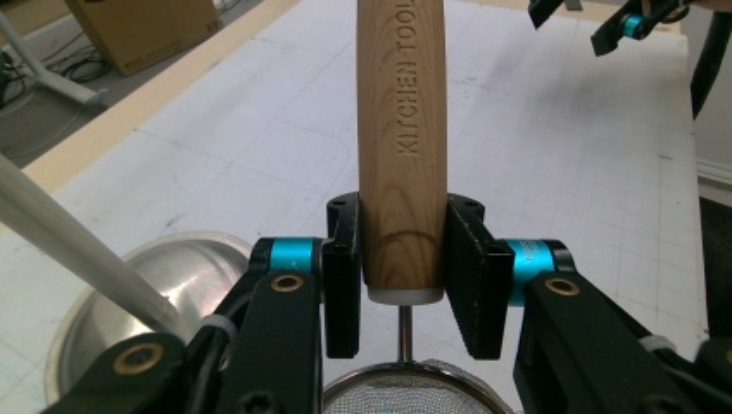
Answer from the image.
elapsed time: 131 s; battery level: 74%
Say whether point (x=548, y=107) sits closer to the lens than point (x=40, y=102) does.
yes

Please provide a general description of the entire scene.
A black gripper with blue bands grasps a utensil by its brown, wood-patterned handle above a white surface. A shiny metal bowl sits to the left, and part of another mechanical device is visible at the upper right. A cardboard box and some cables lie in the background.

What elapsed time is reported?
131 s

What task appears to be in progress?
A robotic gripper appears to be handling a kitchen strainer.

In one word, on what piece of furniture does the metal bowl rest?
Table

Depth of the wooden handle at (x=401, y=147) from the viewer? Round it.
Close to 9 centimeters.

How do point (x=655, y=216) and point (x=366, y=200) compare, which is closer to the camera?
Point (x=366, y=200) is nearer the lens.

